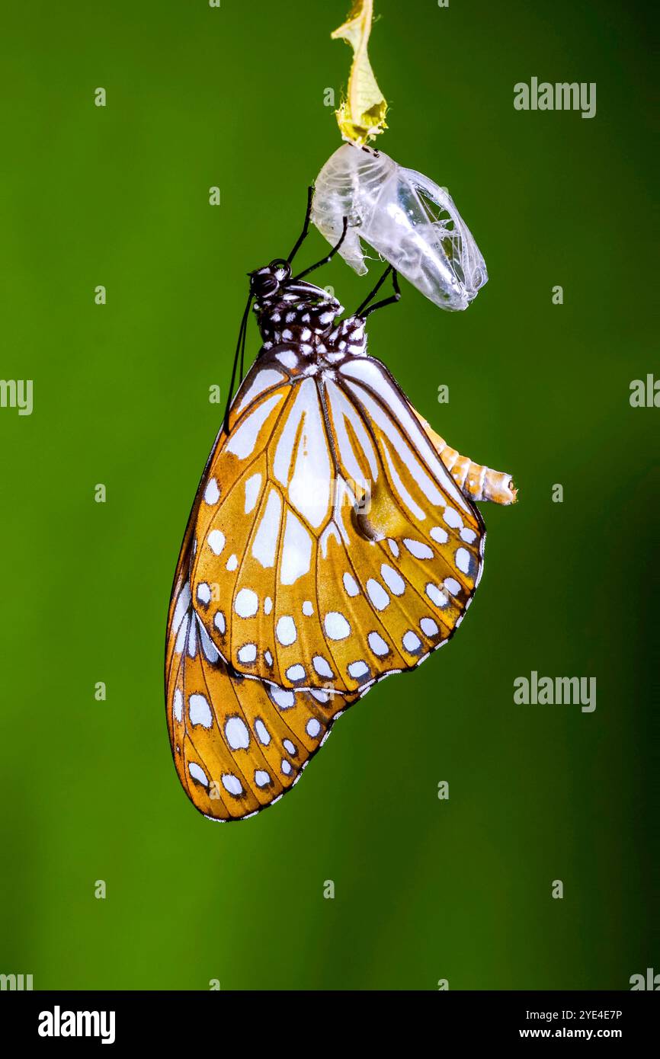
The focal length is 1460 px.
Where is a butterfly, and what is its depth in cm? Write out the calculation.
Position in the image: (309, 550)
Edges: (250, 812), (344, 232)
Apparent span = sqrt((344 - 250)^2 + (812 - 232)^2) = 588 px
Physical span ≈ 5.7 cm
Distance from the camera = focal length * physical span / apparent span = 1460 * 5.7 / 588 = 14.2 cm
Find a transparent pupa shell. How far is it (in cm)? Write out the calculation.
Position in the image: (398, 223)
Edges: (325, 166), (478, 287)
Apparent span = sqrt((478 - 325)^2 + (287 - 166)^2) = 195 px
Physical span ≈ 1.6 cm
Distance from the camera = focal length * physical span / apparent span = 1460 * 1.6 / 195 = 12.0 cm
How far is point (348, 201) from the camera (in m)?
0.118
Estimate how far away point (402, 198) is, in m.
0.118
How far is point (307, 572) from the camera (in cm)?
14.3
